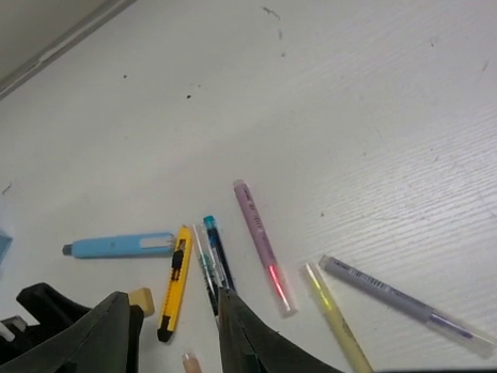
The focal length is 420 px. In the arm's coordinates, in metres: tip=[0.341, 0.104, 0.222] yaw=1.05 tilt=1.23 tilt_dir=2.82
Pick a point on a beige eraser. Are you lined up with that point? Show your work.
Beige eraser: pixel (139, 297)
Spot straight below the gripper: (312, 337)
Error right in the image ≈ -0.148 m
Error up in the image ≈ 0.042 m
Image right, in the arm's axes = (cos(yaw), sin(yaw)) = (cos(1.05), sin(1.05)) = (0.498, 0.867)
Image up, in the arm's axes = (-sin(yaw), cos(yaw)) = (-0.867, 0.498)
Move = error right · image right + error up · image up = -0.148 · (0.498, 0.867) + 0.042 · (-0.867, 0.498) = (-0.110, -0.107) m
Goal = tip + move = (0.341, 0.104) + (-0.110, -0.107) = (0.231, -0.003) m
Length of the move = √((-0.110)² + (-0.107)²) = 0.153 m
Lined up (within 0.02 m)? 0.153 ≥ 0.02, so no
